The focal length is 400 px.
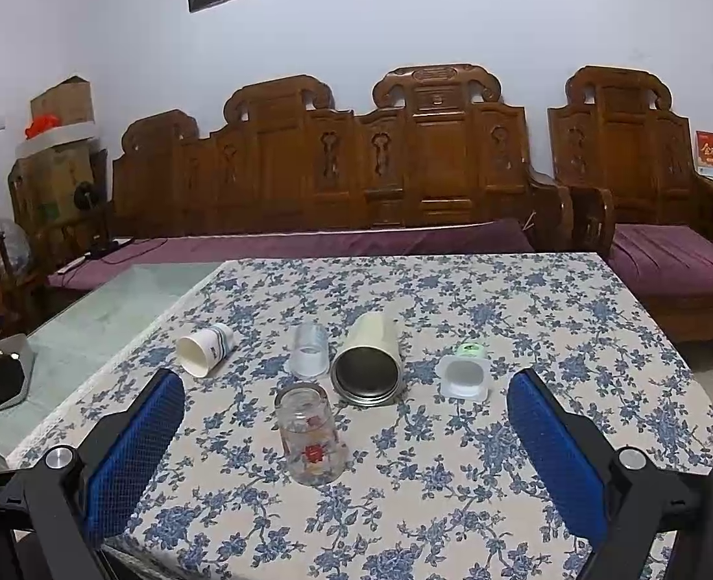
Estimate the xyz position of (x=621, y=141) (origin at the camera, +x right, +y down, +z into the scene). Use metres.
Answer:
(1.092, -0.580, 1.288)

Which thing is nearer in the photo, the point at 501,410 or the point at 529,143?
the point at 501,410

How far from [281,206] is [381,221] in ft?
1.458

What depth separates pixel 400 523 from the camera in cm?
34.3

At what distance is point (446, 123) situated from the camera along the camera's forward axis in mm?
1469

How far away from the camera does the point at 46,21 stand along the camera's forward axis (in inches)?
61.70

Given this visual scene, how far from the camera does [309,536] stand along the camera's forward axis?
13.33 inches

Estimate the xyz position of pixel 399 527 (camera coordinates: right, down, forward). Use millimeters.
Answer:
(43, 233, 340)

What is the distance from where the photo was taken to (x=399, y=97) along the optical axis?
58.80 inches

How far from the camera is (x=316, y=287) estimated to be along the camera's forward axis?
87.0 cm

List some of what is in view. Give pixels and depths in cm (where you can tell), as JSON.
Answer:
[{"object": "cream steel-lined tumbler", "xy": [368, 360], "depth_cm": 52.2}, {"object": "white paper cup", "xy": [204, 349], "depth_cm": 57.7}, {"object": "blue floral tablecloth", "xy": [412, 539], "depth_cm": 32.6}, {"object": "clear plastic cup", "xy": [311, 347]}, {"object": "small white yogurt cup", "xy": [465, 374], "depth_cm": 49.4}]

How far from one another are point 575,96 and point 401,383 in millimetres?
1465

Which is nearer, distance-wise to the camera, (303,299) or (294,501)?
(294,501)

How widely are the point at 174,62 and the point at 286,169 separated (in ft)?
2.861

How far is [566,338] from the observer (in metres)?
0.585

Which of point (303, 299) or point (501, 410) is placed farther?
point (303, 299)

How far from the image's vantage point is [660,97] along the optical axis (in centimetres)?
117.7

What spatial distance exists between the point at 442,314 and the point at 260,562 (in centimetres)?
51.4
